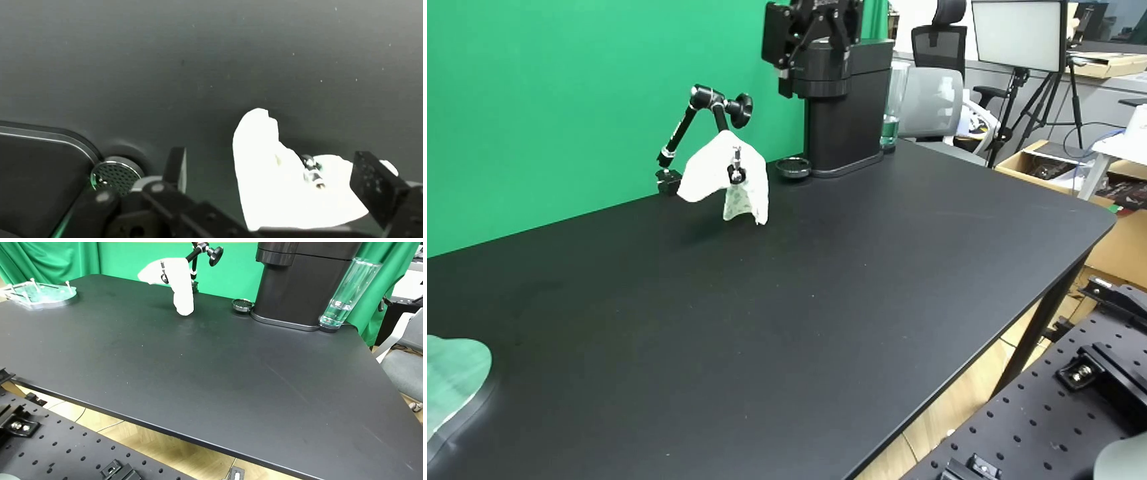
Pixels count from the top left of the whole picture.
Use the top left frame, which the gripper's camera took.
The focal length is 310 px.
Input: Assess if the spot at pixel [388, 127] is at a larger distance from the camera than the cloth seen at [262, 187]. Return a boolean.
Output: True
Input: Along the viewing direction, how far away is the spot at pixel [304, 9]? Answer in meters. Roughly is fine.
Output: Roughly 0.38 m.
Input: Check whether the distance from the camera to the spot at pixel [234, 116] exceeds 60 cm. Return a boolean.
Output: False
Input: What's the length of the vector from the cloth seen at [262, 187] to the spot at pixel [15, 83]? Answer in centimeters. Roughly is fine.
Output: roughly 40 cm
